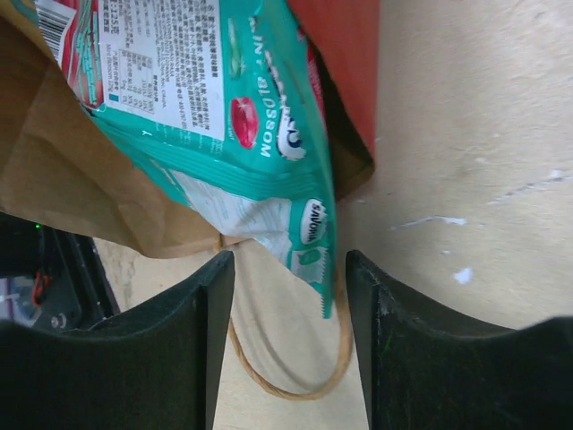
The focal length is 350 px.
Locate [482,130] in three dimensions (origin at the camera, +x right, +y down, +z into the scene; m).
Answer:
(0.074, -0.035, 0.135)

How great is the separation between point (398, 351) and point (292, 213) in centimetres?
6.7

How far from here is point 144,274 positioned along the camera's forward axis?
26.4 centimetres

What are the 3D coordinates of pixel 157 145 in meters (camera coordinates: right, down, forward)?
(-0.052, -0.028, 0.134)

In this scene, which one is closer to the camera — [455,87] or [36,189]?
[455,87]

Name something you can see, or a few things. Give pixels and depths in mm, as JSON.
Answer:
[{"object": "teal packet", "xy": [242, 134], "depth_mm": 116}]

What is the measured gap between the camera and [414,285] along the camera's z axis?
15.0 cm

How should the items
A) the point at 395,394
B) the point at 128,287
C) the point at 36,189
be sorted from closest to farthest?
the point at 395,394 → the point at 36,189 → the point at 128,287

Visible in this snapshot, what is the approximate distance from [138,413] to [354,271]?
0.082 meters

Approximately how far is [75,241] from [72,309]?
61 mm

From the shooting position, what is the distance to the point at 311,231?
133mm

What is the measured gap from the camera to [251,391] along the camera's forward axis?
8.04 inches

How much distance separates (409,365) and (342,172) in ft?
0.358

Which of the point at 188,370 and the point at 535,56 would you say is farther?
the point at 535,56

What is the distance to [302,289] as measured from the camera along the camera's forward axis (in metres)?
0.183

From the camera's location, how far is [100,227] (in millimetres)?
197

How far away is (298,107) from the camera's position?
10.5cm

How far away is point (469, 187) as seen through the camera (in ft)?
0.453
